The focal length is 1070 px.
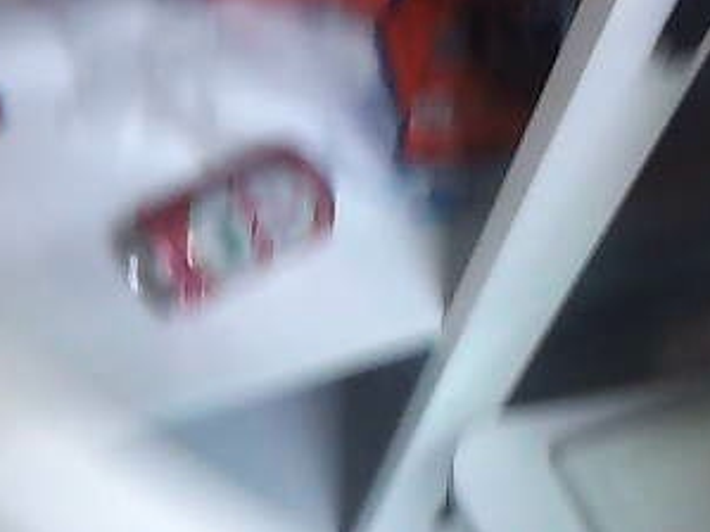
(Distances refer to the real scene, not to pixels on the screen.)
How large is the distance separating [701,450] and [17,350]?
45.1cm

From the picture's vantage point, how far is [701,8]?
43.4 cm

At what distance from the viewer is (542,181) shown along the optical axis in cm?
50.9

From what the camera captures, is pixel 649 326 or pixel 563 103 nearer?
pixel 563 103

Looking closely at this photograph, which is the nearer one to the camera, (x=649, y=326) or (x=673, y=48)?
(x=673, y=48)

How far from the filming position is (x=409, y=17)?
0.684 metres

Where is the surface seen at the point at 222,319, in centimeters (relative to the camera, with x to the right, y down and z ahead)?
(-7.5, 3.0, 60.3)

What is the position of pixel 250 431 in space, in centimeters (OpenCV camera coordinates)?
(-9.9, 15.6, 100.6)

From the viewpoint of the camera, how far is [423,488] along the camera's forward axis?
82.5 centimetres

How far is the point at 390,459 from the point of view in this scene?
77.1 cm

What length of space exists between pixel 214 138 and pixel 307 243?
0.310 ft

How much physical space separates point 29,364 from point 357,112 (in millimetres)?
256

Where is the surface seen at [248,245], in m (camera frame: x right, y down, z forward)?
(-0.057, -0.011, 0.581)

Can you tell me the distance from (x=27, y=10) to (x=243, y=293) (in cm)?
24.3

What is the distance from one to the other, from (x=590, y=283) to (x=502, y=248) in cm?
10.8

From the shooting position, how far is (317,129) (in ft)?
2.206

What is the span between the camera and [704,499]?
0.705m

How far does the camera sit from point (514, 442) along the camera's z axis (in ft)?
2.347

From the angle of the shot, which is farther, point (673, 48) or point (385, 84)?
point (385, 84)

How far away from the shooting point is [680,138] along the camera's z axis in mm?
539

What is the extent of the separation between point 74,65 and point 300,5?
0.485 feet
